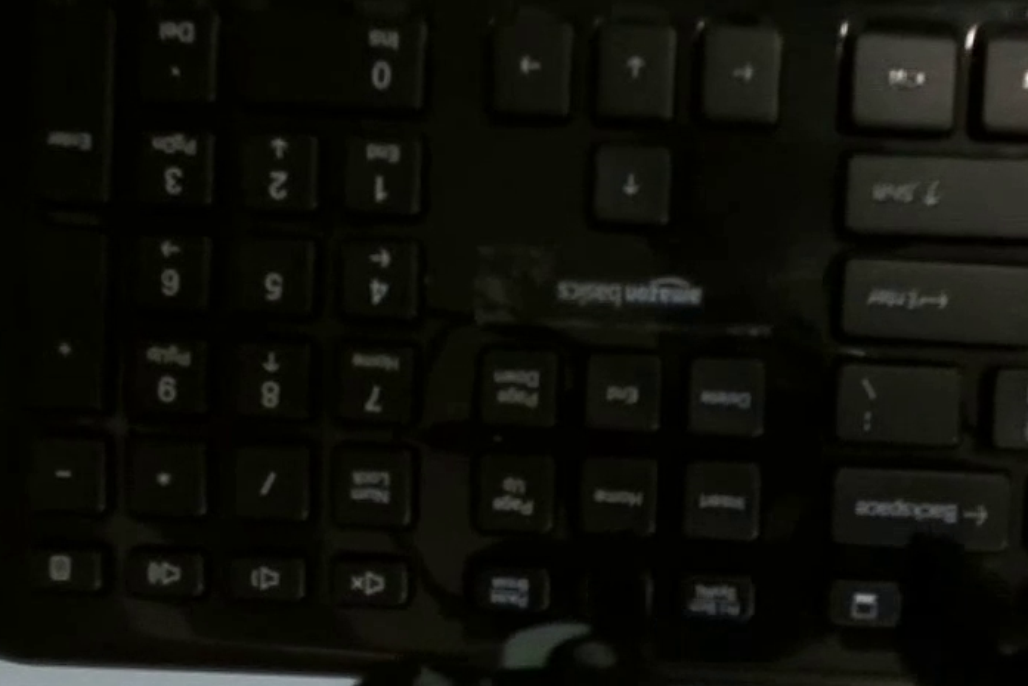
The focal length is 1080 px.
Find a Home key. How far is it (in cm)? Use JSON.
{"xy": [618, 501], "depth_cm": 20.0}
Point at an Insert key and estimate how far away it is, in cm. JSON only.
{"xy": [722, 501], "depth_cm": 20.0}
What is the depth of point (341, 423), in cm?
20.1
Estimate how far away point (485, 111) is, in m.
0.199
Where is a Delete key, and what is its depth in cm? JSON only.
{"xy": [725, 398], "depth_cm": 19.9}
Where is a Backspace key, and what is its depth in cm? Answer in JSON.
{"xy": [920, 512], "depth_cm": 19.9}
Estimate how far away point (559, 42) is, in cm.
19.5
